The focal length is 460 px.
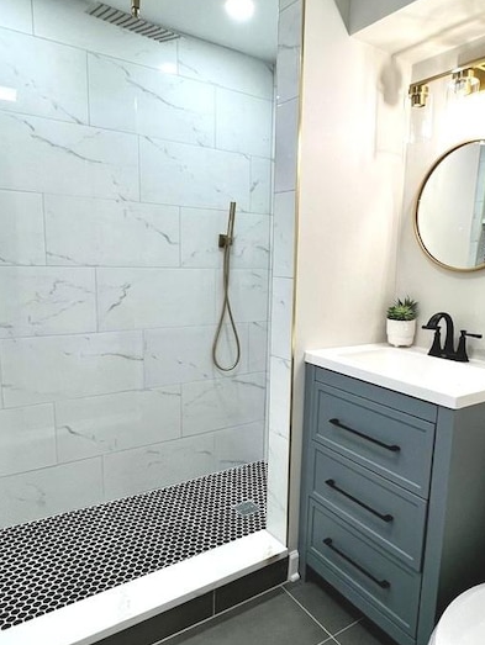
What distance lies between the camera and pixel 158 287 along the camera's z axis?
2.50 metres

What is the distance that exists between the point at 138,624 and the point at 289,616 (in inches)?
21.8

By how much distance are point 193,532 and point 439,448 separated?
132cm

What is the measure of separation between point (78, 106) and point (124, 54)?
348mm

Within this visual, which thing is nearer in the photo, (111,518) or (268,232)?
(111,518)

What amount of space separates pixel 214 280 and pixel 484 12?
170cm

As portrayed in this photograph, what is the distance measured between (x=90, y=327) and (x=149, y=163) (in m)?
0.87

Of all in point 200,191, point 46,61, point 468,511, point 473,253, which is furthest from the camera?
point 200,191

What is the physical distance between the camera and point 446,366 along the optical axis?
1672 millimetres

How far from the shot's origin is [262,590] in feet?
6.04

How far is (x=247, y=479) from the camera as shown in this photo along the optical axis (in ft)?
8.94

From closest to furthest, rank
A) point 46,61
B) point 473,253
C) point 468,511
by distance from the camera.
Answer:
point 468,511
point 473,253
point 46,61

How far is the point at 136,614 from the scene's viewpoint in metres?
1.56

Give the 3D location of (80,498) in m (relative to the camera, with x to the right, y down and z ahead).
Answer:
(-0.81, 0.90, 2.41)

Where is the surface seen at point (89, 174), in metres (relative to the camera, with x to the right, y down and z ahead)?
(-0.71, -0.69, 2.27)

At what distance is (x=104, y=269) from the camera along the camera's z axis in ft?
7.71

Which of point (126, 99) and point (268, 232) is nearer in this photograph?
point (126, 99)

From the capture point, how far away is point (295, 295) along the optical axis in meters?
1.77

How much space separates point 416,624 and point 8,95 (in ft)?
8.40

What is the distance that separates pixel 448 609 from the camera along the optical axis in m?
1.16

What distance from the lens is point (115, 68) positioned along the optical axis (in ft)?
7.48

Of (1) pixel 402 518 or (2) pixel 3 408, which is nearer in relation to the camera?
(1) pixel 402 518

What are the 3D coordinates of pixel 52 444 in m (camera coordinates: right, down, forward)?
(-0.91, 0.60, 2.32)
